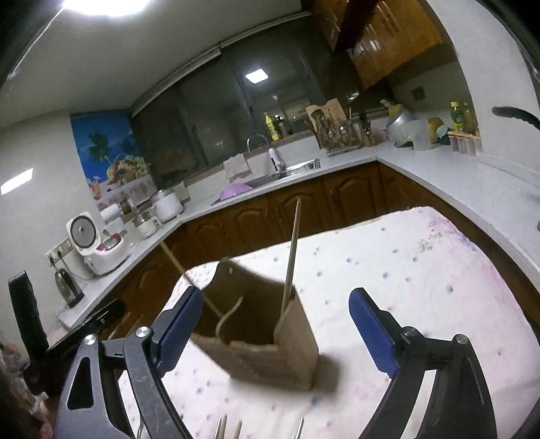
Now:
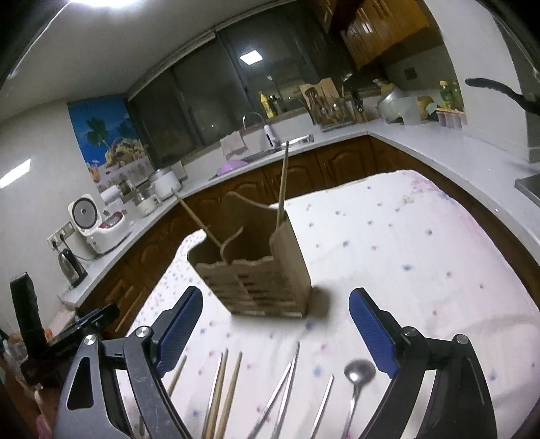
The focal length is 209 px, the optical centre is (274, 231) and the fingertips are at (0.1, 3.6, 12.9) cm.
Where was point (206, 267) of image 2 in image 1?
[201, 341]
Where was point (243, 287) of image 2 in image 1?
[243, 361]
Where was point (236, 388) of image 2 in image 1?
out of view
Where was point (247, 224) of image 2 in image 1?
[248, 294]
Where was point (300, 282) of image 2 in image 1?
[307, 358]
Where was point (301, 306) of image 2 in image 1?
[307, 382]
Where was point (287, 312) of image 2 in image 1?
[291, 383]
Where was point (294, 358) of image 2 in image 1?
[298, 433]
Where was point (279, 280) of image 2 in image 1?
[284, 364]
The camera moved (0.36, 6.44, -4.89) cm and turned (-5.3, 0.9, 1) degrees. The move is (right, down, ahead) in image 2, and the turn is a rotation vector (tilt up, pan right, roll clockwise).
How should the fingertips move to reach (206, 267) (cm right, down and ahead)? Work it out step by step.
Same point in image 1: (201, 341)
Lens distortion: too large to triangulate
Depth by eye ≈ 28.1 cm
Right of the camera ≈ -9.7 cm
Down from the camera ≈ 5.1 cm
From the fingertips = (right, down, depth) - fingertips = (-9.7, 5.1, 28.1) - (0.1, 3.6, 12.9) = (-9.8, 1.5, 15.2) cm
Between the fingers? no
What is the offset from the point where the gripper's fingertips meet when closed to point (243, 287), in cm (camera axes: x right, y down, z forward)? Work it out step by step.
Same point in image 1: (243, 361)
Lens distortion: too large to triangulate
Depth by eye ≈ 28.2 cm
Right of the camera ≈ -4.3 cm
Down from the camera ≈ 7.8 cm
From the fingertips = (right, down, depth) - fingertips = (-4.3, 7.8, 28.2) - (0.1, 3.6, 12.9) = (-4.4, 4.2, 15.3) cm
Between the fingers? no
